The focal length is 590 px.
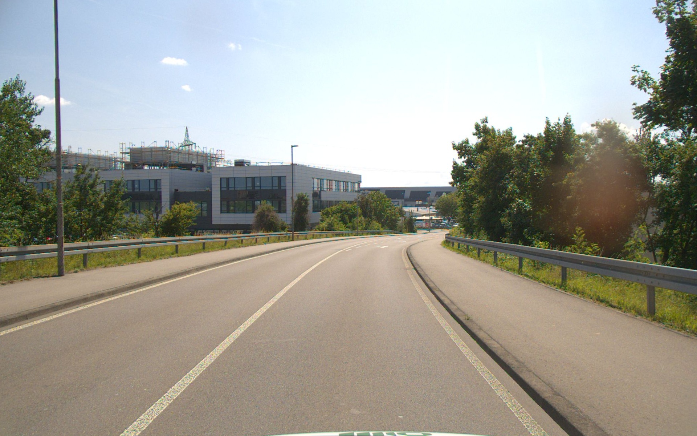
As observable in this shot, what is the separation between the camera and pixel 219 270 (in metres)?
18.2

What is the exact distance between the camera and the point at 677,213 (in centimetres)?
2059

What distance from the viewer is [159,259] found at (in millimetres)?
21438

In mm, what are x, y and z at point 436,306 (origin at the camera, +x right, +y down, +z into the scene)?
(1514, 1605, 10805)

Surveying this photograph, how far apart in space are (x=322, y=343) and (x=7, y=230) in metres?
12.9

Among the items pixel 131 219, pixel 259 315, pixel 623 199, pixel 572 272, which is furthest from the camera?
pixel 131 219

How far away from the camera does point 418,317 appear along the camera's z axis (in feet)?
30.9

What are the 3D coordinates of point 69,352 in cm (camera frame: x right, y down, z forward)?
(-322, 149, 663)

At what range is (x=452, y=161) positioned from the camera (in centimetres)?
5130

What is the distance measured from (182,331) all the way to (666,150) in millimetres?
19838

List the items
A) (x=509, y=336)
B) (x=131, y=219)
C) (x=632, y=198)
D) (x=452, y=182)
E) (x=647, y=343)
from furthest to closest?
1. (x=452, y=182)
2. (x=131, y=219)
3. (x=632, y=198)
4. (x=509, y=336)
5. (x=647, y=343)

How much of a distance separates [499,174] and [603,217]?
49.1 ft

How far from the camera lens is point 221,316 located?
927 centimetres

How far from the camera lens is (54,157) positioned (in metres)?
17.0

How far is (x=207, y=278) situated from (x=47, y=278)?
376cm

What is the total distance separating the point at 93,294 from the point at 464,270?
10.2 metres

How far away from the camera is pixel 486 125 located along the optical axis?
51061mm

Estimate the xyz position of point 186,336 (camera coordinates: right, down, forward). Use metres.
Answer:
(-2.22, 1.54, 7.75)

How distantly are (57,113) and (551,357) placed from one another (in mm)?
12850

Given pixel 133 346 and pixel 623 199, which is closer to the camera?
pixel 133 346

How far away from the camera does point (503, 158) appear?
121 feet

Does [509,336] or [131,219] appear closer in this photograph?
[509,336]

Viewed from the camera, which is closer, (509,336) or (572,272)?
(509,336)
